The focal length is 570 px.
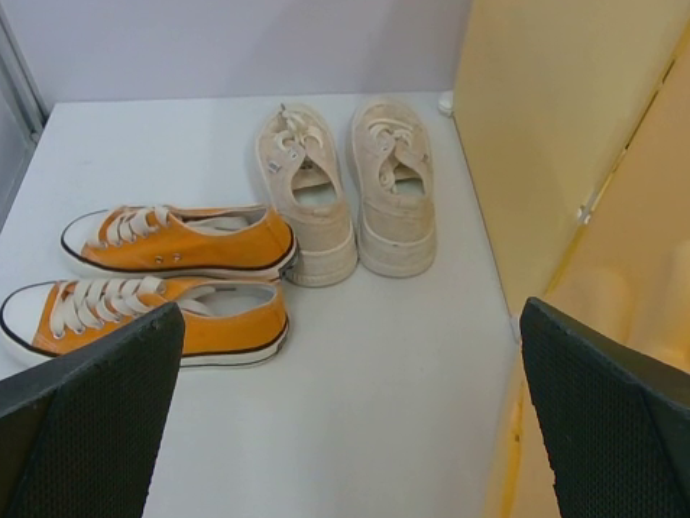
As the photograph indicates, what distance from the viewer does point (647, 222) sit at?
283 millimetres

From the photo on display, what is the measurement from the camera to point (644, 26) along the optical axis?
1.031 ft

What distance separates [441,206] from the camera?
25.01 inches

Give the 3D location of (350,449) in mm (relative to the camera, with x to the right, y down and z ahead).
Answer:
(5, 153, 461)

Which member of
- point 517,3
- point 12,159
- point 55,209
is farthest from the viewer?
point 12,159

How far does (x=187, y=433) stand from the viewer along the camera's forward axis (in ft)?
1.529

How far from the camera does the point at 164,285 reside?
46.8 centimetres

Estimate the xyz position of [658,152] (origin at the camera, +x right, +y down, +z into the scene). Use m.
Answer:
(0.163, -0.055, 0.288)

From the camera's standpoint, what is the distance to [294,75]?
732 mm

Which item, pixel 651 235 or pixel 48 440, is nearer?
pixel 48 440

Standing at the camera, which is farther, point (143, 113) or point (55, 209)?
point (143, 113)

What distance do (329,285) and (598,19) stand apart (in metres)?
0.326

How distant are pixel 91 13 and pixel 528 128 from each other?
514mm

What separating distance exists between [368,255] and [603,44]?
0.937 feet

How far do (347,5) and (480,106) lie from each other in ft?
0.677

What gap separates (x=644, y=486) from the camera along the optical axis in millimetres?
84

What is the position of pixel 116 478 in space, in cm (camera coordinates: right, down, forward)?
(-4.4, 4.2, 10.9)

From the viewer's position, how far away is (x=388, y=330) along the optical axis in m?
0.532

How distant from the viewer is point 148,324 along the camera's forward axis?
0.126 meters

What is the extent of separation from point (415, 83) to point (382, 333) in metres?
0.384

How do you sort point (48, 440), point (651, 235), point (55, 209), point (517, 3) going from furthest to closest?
point (55, 209) > point (517, 3) > point (651, 235) > point (48, 440)

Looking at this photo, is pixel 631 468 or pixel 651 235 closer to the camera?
pixel 631 468

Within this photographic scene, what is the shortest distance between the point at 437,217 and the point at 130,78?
0.430m
